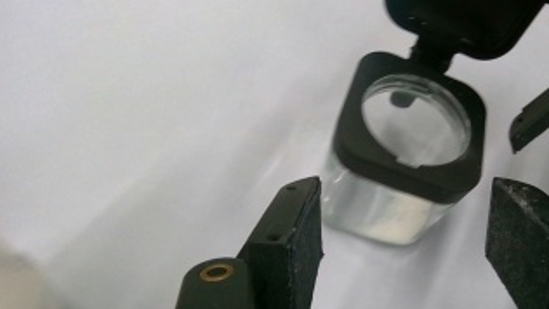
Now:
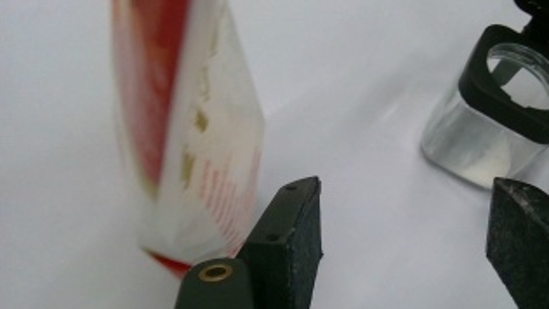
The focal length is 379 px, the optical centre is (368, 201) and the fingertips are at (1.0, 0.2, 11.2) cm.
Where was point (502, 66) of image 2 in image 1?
[394, 100]
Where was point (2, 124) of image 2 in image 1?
out of view
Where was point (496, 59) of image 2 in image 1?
[383, 93]
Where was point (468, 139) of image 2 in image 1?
[362, 202]
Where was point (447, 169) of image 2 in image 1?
[349, 230]
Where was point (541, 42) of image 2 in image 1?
[433, 65]
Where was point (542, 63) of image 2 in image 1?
[438, 92]
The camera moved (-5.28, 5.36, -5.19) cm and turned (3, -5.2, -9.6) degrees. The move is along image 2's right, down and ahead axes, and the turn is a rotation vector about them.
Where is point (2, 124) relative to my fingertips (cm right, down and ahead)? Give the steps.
Same point in image 1: out of view, so can't triangulate
Depth by eye ≈ 21.7 cm
Right of the camera ≈ -21.2 cm
Down from the camera ≈ -4.5 cm
Offset = (right, down, depth) − fingertips = (-21.2, -4.5, 21.7) − (1.0, 0.2, 11.2) = (-22.2, -4.7, 10.5) cm
Between the fingers? no
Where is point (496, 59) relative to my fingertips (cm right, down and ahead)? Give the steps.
Same point in image 1: (383, 93)
Lens distortion: small
Without the rotation = (383, 93) rotated by (-3, 5.2, 9.6) degrees = (433, 120)
Parallax in x = 433 − 496 = -63 px
Pixels from centre = 433 − 368 = 65 px
Depth = (focal length × move right − pixels from centre × move ahead) ÷ parallax = (379 × (-5.28) − 65 × (-5.19)) ÷ (-63) = (-2001.12 − (-337.35)) ÷ (-63) = -1663.77 ÷ (-63) = 26.4 cm
Right of the camera = (x − centre x) × depth ÷ focal length = (496 − 368) × 26.4 ÷ 379 = 8.9 cm
Down from the camera = (y − centre y) × depth ÷ focal length = (59 − 201) × 26.4 ÷ 379 = -9.9 cm
Offset = (right, down, depth) − fingertips = (8.9, -9.9, 26.4) − (1.0, 0.2, 11.2) = (7.9, -10.1, 15.2) cm
Between the fingers? no
